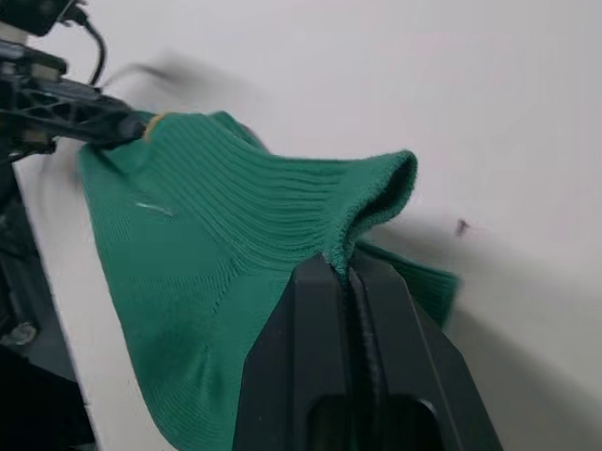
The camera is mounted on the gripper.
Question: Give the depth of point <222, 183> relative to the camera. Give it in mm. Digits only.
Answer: 169

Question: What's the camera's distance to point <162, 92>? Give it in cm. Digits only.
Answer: 30.6

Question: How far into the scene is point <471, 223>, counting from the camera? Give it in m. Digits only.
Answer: 0.144

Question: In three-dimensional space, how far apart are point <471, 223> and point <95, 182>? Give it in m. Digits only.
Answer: 0.205

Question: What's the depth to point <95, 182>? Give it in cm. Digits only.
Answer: 24.5

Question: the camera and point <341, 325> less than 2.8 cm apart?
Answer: Nope

